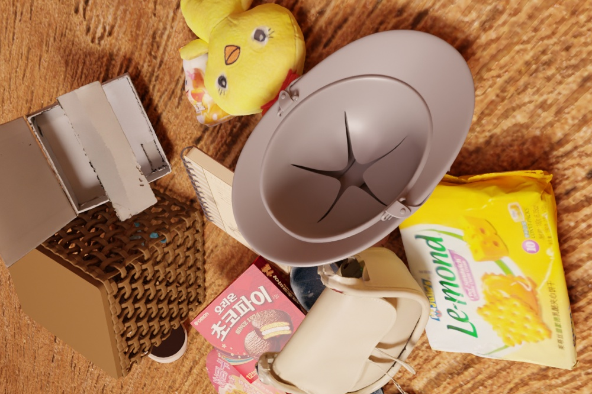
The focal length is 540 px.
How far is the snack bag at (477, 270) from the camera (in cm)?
59.1
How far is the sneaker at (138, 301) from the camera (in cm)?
111.0
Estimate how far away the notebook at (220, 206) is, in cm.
74.3
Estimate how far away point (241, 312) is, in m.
0.804
